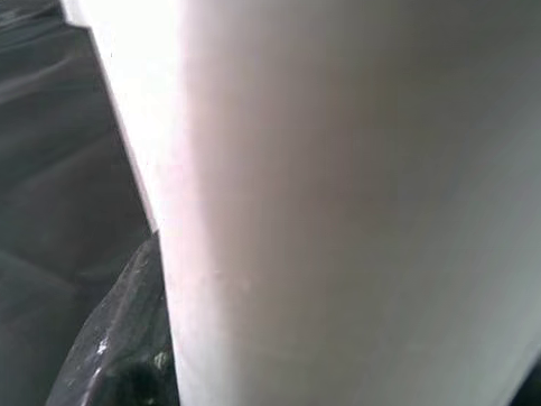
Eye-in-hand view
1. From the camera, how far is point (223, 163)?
5.1 centimeters
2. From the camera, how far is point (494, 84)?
4.4 centimeters
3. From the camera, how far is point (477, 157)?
4.8 centimeters
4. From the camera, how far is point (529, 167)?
4.9 centimeters
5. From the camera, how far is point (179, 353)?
6.2 centimeters
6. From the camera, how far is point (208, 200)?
5.3 centimeters
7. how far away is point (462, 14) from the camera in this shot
4.1 centimeters
